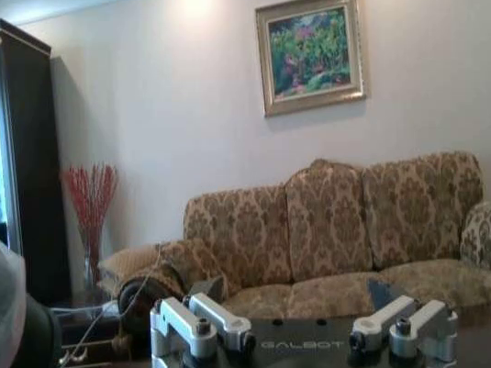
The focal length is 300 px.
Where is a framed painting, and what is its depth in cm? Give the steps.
Position in the image: (309, 35)
Edges: (259, 57), (360, 48)
Apparent span = √((360 - 259)² + (57 - 48)²) = 101 px
True span ≈ 79.1 cm
Depth = focal length × true span / apparent span = 300 × 79.1 / 101 = 235.0 cm
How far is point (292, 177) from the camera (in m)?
2.21
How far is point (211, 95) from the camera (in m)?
2.44
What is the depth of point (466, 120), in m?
2.22
